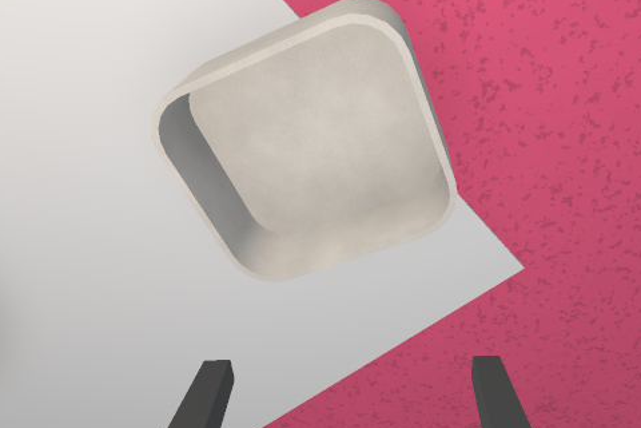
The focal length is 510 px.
### How far does the hand have to reach forward to get level with the tray located at (310, 143) (millimetres)?
137mm in the pointing direction.

### How would the gripper need to translate, in its own coordinates, for its tips to touch pixel (19, 10) (millimetres)?
155mm left, 77mm up and 141mm forward, relative to the hand.

### From the wrist camera's point of view, how high or low is pixel (270, 127) relative to the gripper's aim (millimetres)?
24mm up in the tool frame.

### In the approach direction, what's the distance between the fingertips and pixel (270, 127) (millimetres)?
Around 138mm forward.

### Relative to the claw's center line in the wrist camera, how far up or down is the tray located at (310, 143) (millimetres)?
Should be 16mm up.

